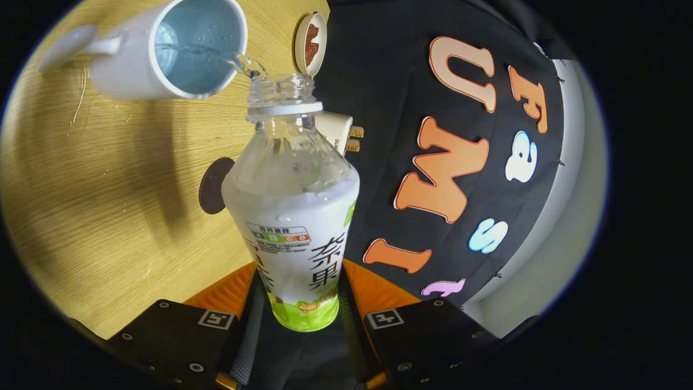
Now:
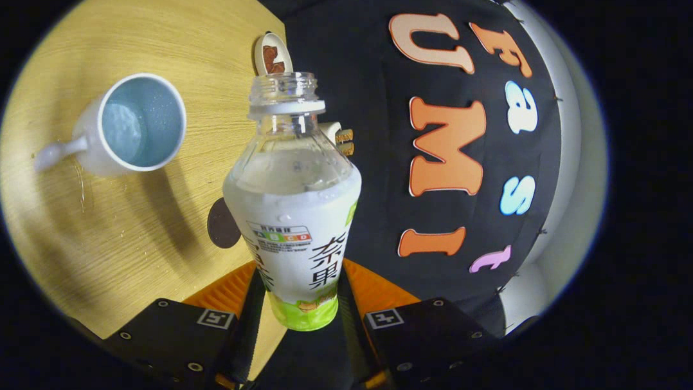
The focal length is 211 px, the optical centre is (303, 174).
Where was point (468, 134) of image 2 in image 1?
[466, 167]
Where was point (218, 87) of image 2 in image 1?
[256, 48]
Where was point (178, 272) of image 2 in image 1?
[154, 232]
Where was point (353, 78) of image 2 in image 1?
[380, 82]
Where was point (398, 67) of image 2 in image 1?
[424, 84]
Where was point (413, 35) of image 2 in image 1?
[450, 59]
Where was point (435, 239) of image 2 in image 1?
[401, 254]
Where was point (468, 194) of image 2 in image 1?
[446, 221]
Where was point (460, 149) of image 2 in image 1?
[453, 178]
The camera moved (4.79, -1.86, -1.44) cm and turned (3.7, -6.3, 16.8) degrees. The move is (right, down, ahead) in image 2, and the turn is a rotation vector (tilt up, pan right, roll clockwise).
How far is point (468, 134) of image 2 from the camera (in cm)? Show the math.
Same point in image 1: (466, 167)
Lens distortion: too large to triangulate
Estimated depth ≈ 53.7 cm
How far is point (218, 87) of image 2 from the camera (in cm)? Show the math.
Same point in image 1: (256, 48)
Lens distortion: too large to triangulate
Estimated depth ≈ 36.3 cm
